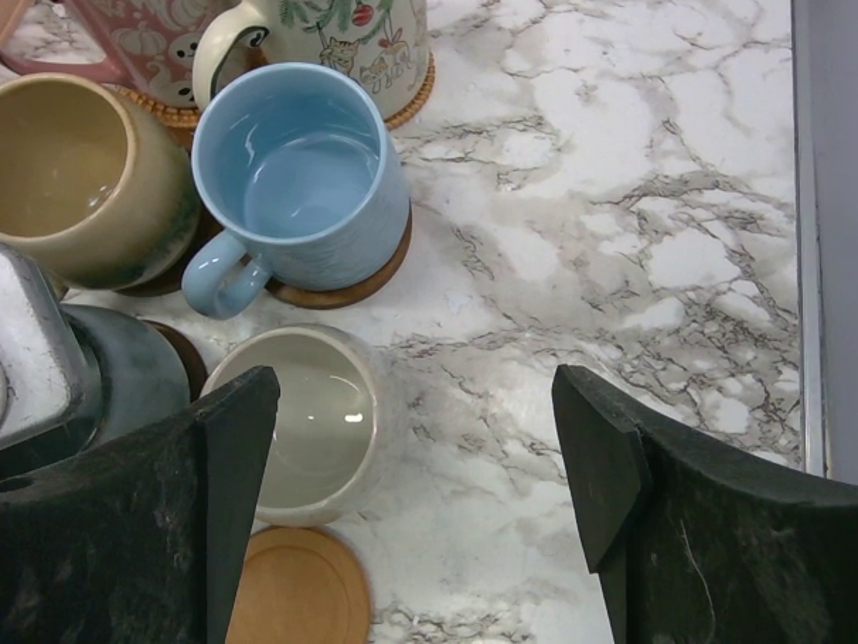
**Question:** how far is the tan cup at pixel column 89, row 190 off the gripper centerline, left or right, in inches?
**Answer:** I need to move sideways to line up with the tan cup at pixel column 89, row 190, and the move is 7.7 in left.

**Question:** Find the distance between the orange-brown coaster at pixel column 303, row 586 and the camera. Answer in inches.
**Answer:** In camera coordinates, the orange-brown coaster at pixel column 303, row 586 has a depth of 11.7 in.

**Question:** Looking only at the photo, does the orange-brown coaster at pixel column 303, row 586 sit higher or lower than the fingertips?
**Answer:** In the photo, the orange-brown coaster at pixel column 303, row 586 appears lower than the fingertips.

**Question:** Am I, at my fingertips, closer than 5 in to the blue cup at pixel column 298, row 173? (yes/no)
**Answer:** no

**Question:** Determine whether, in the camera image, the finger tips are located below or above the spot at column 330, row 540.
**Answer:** In the camera image, the finger tips are above the spot at column 330, row 540.

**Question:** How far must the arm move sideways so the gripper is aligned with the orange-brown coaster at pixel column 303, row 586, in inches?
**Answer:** The sideways correction needed to align the end effector with the orange-brown coaster at pixel column 303, row 586 is 2.6 in left.

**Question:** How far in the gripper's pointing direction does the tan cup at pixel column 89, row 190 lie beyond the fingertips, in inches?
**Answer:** The remaining forward travel before the fingers are even with the tan cup at pixel column 89, row 190 is 7.1 in.

